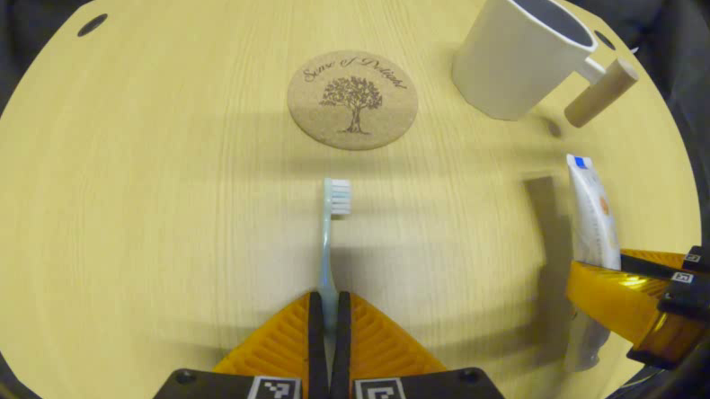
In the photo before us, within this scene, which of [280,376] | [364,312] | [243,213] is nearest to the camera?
[280,376]

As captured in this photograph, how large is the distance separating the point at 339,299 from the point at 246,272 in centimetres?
5.3

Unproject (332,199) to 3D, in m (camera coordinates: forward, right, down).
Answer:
(0.146, -0.012, 0.000)

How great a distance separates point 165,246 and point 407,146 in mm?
158

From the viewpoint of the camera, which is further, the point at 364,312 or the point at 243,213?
the point at 243,213

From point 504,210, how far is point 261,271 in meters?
0.147

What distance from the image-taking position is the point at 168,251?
0.459 ft

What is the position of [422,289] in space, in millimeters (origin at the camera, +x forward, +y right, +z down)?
(147, 38, 56)

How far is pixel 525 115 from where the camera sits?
18.0 cm

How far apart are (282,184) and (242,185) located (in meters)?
0.023

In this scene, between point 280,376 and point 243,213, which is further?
point 243,213

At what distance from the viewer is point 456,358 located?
0.143 meters

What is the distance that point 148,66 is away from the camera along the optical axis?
6.11 inches

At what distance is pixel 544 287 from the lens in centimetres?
15.5

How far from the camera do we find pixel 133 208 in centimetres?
14.0

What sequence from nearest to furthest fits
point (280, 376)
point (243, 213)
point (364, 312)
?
point (280, 376) → point (364, 312) → point (243, 213)

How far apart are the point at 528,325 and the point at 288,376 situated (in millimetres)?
159

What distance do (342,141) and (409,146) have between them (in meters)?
0.039

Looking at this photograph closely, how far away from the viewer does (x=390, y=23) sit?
0.183 meters

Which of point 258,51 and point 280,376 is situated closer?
point 280,376

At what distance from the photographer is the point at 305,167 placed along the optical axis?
0.155m

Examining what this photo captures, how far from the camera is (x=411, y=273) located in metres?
0.148

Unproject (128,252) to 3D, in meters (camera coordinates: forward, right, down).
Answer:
(0.135, -0.139, 0.040)
